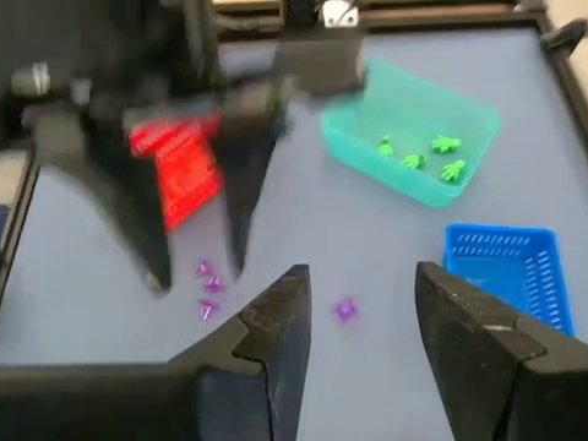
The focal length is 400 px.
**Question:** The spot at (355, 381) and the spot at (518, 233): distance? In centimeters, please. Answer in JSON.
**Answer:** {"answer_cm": 22.7}

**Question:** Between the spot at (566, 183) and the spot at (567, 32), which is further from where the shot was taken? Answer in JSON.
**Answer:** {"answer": "spot at (567, 32)"}

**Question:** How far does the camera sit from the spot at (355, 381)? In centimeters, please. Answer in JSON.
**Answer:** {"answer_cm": 39.9}

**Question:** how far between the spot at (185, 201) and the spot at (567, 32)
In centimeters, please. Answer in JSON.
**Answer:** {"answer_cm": 58.9}

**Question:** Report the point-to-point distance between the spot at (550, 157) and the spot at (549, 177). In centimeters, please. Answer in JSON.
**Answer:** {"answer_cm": 3.1}

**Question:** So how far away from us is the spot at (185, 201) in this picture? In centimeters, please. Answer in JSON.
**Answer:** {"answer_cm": 47.6}

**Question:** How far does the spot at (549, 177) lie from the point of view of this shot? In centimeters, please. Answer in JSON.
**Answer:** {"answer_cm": 48.1}

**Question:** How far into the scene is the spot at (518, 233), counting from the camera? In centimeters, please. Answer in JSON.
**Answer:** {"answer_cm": 40.0}

